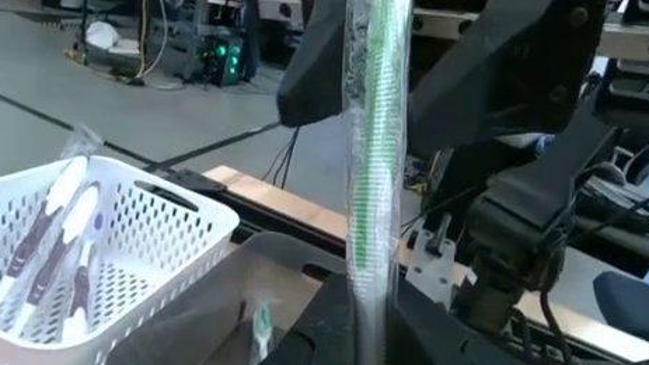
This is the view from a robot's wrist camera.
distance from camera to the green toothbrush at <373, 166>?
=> It's about 9cm away.
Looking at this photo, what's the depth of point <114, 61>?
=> Somewhere near 397cm.
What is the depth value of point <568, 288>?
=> I'd say 223cm.
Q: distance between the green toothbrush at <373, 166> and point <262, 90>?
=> The distance is about 496cm.
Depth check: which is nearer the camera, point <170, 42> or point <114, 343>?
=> Point <114, 343>, by the look of it.
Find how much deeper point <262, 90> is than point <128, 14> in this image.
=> Just about 69cm.
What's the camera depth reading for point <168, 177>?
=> Point <168, 177> sits about 52cm away.
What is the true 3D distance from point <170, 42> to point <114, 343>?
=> roughly 453cm
